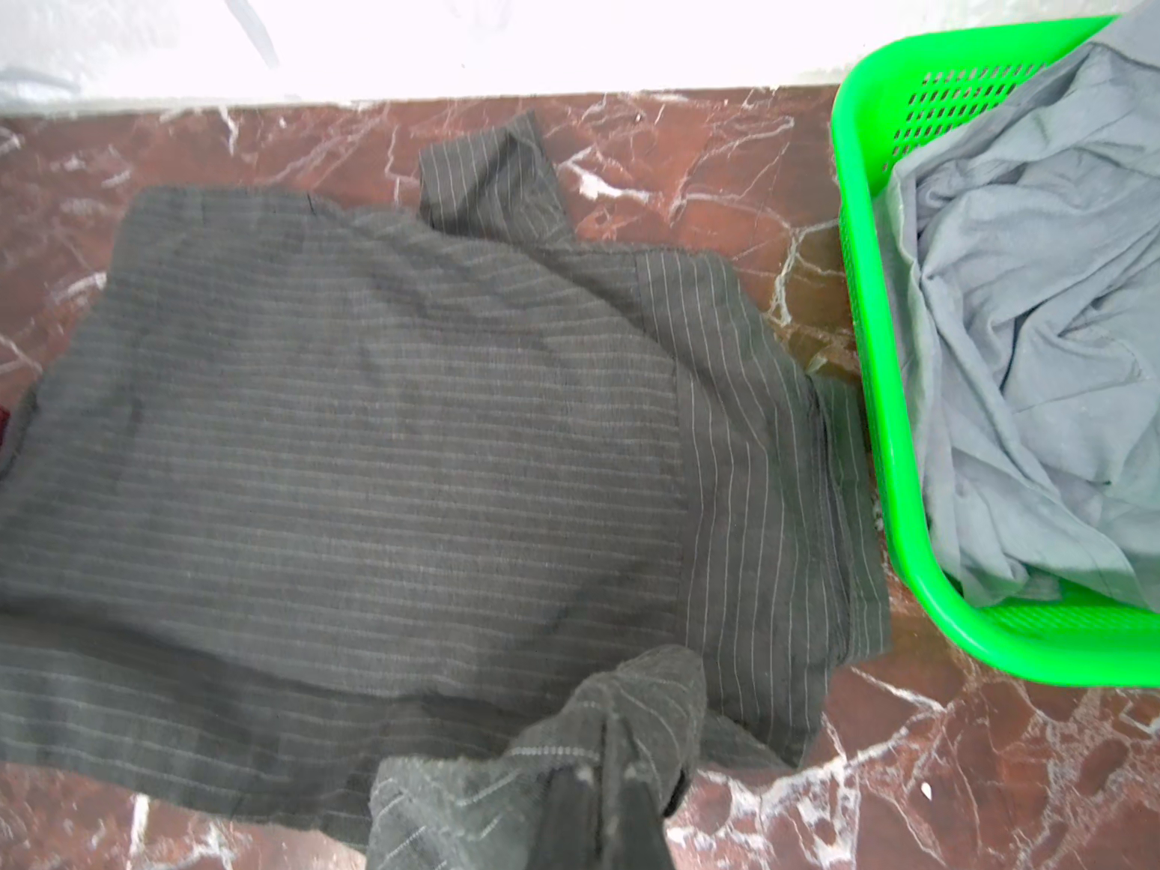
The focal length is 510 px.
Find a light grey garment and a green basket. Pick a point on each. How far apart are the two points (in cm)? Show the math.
Light grey garment: at (1068, 332), depth ≈ 33.3 cm
Green basket: at (928, 82), depth ≈ 34.9 cm
Gap in the image plane ≈ 18.4 cm
Depth gap = 34.9 - 33.3 = 1.6 cm
Distance = sqrt(gap in the image plane^2 + depth gap^2) = sqrt(18.4^2 + 1.6^2) = 18.5 cm
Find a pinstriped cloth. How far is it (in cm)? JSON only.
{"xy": [398, 463], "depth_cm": 39.1}
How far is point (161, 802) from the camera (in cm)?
35.1
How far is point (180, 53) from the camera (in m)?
0.52
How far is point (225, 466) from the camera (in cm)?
40.8
